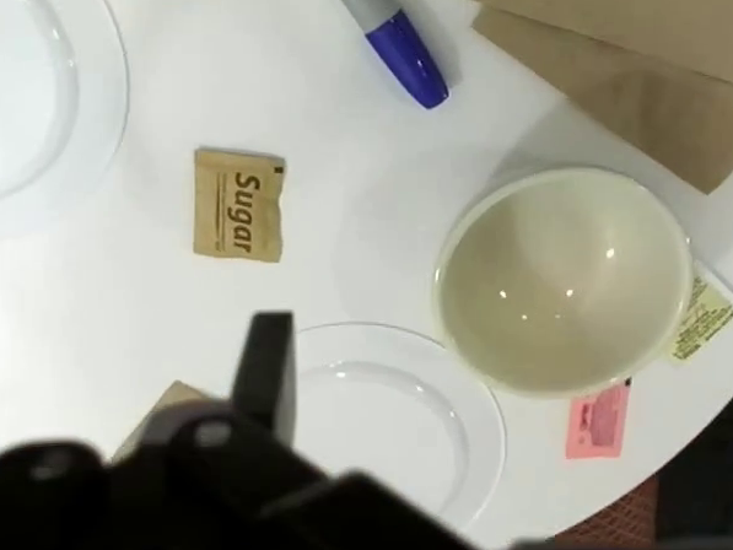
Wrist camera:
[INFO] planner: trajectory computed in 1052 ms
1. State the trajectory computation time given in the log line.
1052 ms
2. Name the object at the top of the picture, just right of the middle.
It is a marker with a bluish-purple cap.
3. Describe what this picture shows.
A dark gripper reaches over a white table holding plates, a cream bowl, a marker, some small packets and brown paper or card.
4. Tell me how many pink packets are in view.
There is one pink packet.
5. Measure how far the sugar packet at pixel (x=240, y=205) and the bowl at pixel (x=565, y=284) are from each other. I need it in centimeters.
19.0 cm
